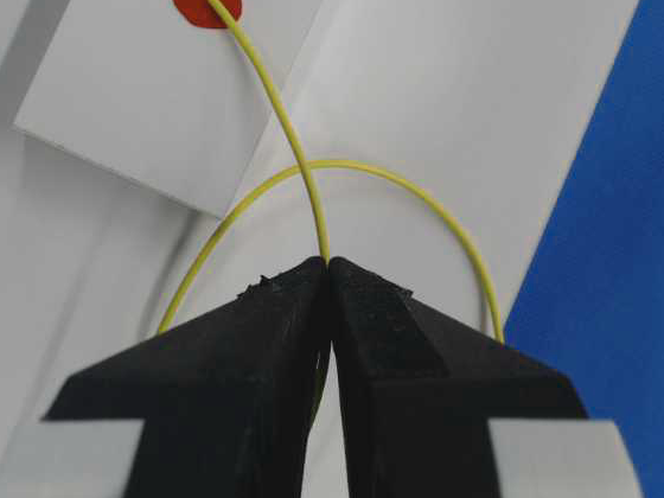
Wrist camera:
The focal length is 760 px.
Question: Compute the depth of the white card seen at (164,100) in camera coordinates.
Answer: approximately 7 inches

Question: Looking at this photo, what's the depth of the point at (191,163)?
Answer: approximately 7 inches

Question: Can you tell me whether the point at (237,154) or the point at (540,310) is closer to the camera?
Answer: the point at (237,154)

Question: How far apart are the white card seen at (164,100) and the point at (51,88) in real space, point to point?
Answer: approximately 1 inch

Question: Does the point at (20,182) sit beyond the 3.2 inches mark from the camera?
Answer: yes

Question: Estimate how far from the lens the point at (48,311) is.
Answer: approximately 8 inches

